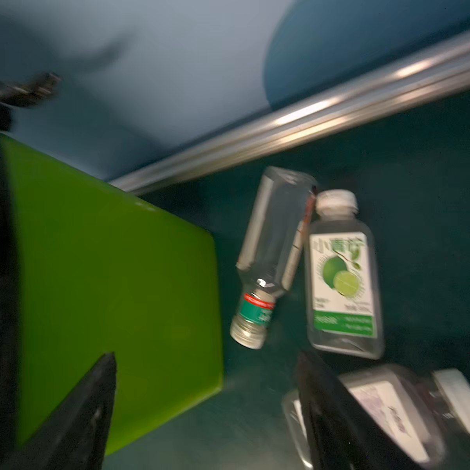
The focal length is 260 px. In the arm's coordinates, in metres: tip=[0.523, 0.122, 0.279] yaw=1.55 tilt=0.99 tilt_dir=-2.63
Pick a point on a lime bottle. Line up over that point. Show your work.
Lime bottle: at (344, 317)
Going straight down, the gripper lands at: (335, 334)
Error right in the picture ≈ 0.011 m
Error up in the picture ≈ 0.015 m
Picture right, in the arm's axes = (cos(yaw), sin(yaw)) = (cos(1.55), sin(1.55)) = (0.021, 1.000)
Picture up, in the arm's axes = (-sin(yaw), cos(yaw)) = (-1.000, 0.021)
Move = error right · picture right + error up · picture up = 0.011 · (0.021, 1.000) + 0.015 · (-1.000, 0.021) = (-0.015, 0.011) m
New position = tip + move = (0.523, 0.122) + (-0.015, 0.011) = (0.508, 0.133) m
Length of the move = √((-0.015)² + 0.011²) = 0.019 m
Lined up before moving (within 0.02 m)? 0.019 < 0.02, so yes
